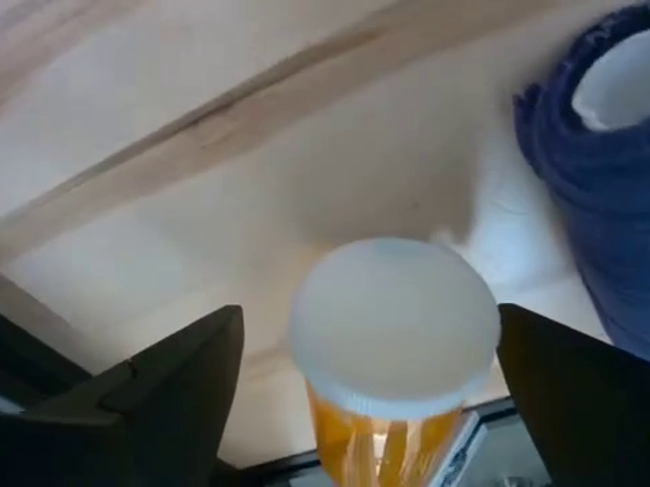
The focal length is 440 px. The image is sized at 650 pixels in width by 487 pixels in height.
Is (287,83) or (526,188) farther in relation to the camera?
(526,188)

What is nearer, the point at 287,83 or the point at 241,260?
the point at 287,83

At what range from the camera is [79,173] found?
0.371 ft

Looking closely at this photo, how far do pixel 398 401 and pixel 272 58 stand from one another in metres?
0.08

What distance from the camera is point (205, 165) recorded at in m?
0.11

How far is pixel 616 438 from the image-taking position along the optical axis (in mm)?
66

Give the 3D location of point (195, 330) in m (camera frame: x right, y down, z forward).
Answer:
(-0.026, 0.018, 0.088)

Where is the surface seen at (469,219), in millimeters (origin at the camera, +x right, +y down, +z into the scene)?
(42, -7, 127)

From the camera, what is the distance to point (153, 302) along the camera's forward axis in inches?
5.75

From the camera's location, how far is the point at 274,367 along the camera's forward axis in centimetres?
17.3

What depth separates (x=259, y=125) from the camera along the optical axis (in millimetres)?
106

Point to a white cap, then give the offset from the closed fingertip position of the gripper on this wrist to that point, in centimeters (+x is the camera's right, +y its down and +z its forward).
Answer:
(394, 355), offset (0.2, 0.3, -1.8)

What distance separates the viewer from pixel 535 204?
0.406 ft

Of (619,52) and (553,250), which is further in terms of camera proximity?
(553,250)

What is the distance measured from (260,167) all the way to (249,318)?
62mm

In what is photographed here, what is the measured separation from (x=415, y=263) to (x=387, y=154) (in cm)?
3.0

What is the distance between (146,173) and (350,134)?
2.08 inches

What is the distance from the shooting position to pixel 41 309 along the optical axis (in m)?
0.14
